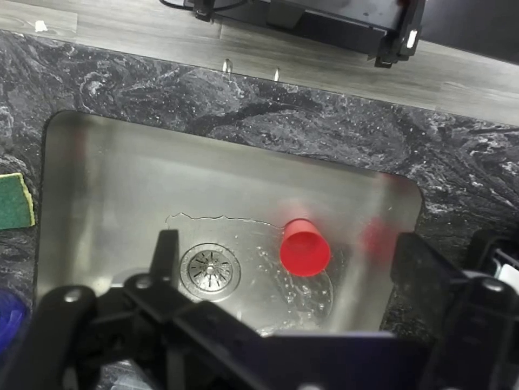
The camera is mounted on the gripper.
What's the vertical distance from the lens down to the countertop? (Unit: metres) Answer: ~0.520 m.
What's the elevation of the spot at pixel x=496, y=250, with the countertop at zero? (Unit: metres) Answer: ~0.049 m.
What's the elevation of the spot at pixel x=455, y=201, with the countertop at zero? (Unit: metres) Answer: ~0.000 m.
